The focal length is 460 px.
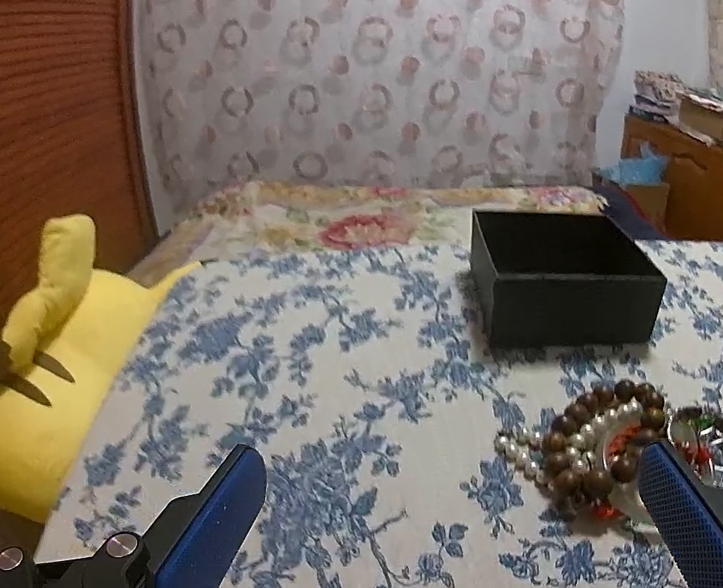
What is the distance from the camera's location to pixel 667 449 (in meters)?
0.086

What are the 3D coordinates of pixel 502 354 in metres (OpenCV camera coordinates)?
(0.097, 0.042, 0.307)

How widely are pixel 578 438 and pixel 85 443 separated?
30.3cm

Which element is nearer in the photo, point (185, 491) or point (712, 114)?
point (185, 491)

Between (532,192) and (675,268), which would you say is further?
(532,192)

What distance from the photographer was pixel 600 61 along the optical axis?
6.031 ft

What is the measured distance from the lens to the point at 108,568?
61 mm

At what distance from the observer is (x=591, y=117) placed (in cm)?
196.8

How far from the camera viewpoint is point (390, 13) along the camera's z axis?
1823 millimetres

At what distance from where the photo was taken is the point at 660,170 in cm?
169.3

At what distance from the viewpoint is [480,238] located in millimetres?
348

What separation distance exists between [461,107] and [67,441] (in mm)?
2074

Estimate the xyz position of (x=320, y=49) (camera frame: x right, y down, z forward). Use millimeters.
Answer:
(-232, -1109, 1906)

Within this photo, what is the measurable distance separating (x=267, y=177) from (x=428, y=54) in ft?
3.137

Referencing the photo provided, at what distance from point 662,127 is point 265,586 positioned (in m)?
2.263

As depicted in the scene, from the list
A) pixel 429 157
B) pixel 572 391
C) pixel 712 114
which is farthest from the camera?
pixel 429 157

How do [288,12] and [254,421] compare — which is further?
[288,12]

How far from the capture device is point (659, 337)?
0.304 meters

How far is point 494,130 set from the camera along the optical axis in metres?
2.073

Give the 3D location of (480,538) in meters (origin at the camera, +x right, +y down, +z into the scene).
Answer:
(0.051, 0.113, 0.188)

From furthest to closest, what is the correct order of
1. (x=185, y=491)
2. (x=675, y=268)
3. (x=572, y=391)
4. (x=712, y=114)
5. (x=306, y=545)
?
(x=712, y=114) > (x=675, y=268) > (x=572, y=391) > (x=185, y=491) > (x=306, y=545)

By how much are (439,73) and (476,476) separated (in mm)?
2083

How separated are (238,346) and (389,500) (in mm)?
177
